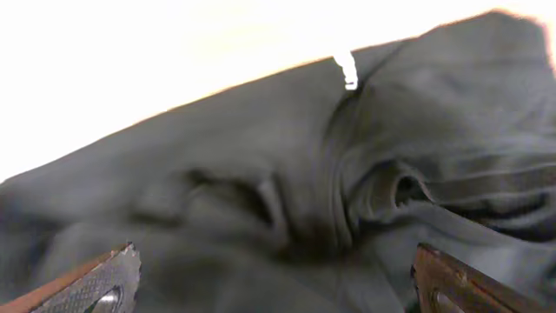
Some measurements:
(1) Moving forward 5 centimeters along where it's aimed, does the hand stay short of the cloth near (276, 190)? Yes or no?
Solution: yes
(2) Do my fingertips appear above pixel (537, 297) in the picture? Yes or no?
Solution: yes
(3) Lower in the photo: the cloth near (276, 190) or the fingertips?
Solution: the fingertips
